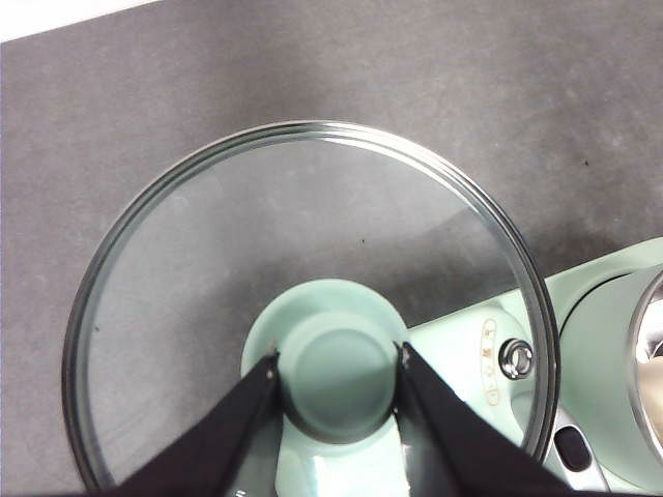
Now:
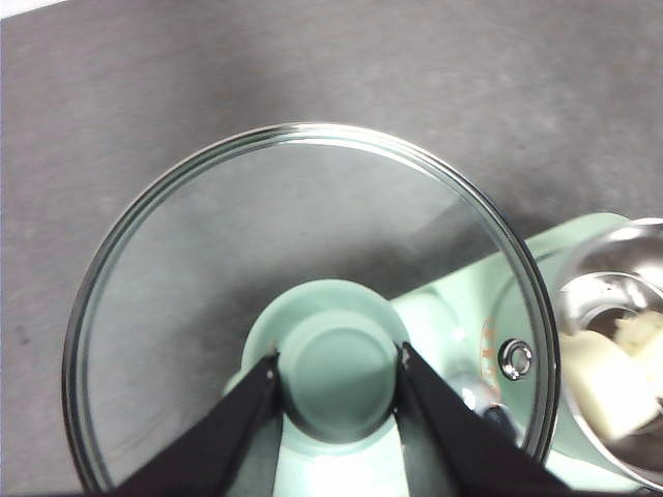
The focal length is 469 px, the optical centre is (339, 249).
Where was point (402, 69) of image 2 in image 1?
[467, 82]
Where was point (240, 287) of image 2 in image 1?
hidden
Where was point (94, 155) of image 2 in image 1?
[165, 155]
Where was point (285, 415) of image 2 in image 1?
moved
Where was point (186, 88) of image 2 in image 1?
[255, 93]
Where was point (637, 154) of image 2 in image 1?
out of view
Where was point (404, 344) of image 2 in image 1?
on the gripper
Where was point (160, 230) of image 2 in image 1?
[225, 230]
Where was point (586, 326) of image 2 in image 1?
[660, 351]
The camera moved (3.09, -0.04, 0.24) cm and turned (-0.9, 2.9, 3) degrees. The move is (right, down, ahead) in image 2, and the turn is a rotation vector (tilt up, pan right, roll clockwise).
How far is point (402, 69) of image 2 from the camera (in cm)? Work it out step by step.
In image 1: (467, 82)
Lens distortion: small
Without the rotation = (467, 82) rotated by (0.9, -2.9, -3) degrees = (433, 70)
Disparity in x = 433 - 402 = 31 px
Pixels from centre = 433 - 339 = 94 px
Depth = (focal length * move right - pixels from centre * move ahead) / disparity = (469 * 3.09 - 94 * 0.24) / 31 = (1449.21 - 22.56) / 31 = 1426.65 / 31 = 46.0 cm
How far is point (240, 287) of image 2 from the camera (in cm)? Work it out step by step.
In image 1: hidden, so can't triangulate
Estimated depth ≈ 39.5 cm
